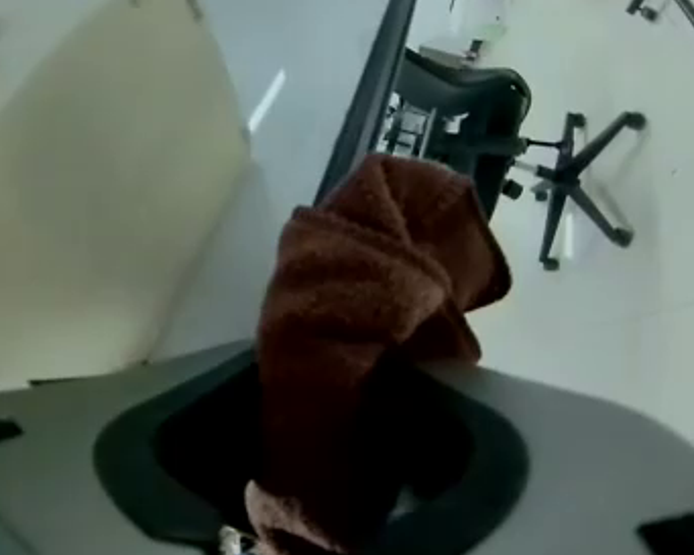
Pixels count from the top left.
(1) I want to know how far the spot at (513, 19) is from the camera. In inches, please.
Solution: 70.9 inches
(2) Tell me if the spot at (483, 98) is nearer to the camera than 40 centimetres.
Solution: no
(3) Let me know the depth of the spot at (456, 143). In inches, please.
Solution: 29.3 inches
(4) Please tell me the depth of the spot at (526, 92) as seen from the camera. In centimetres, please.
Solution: 80.2 centimetres
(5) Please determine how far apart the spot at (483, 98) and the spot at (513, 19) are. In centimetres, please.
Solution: 206.2 centimetres
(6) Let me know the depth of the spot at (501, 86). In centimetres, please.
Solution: 75.1 centimetres
